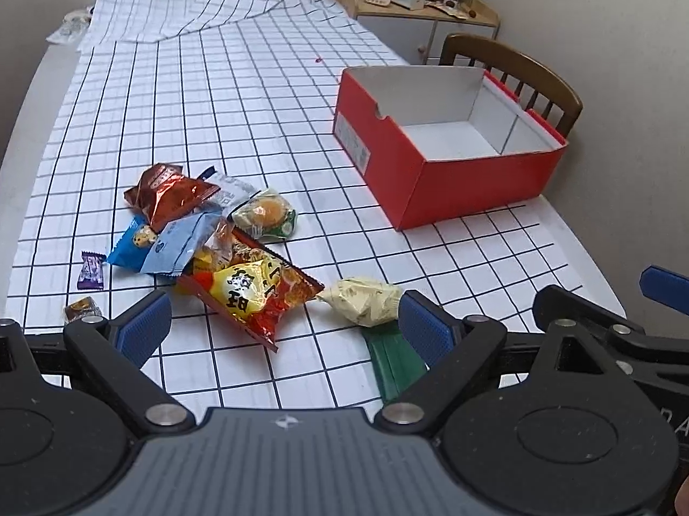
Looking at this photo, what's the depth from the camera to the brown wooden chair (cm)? 95.7 cm.
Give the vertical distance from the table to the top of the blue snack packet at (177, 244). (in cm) 6.8 cm.
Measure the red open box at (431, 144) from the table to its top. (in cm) 10.7 cm.
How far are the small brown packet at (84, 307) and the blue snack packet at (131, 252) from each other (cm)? 7.4 cm.
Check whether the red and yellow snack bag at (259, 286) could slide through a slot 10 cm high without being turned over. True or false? True.
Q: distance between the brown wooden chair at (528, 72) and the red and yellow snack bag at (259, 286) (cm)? 104.2 cm.
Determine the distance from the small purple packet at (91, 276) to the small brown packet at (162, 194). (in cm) 11.4 cm.
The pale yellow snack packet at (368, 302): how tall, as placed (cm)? 5.1 cm.
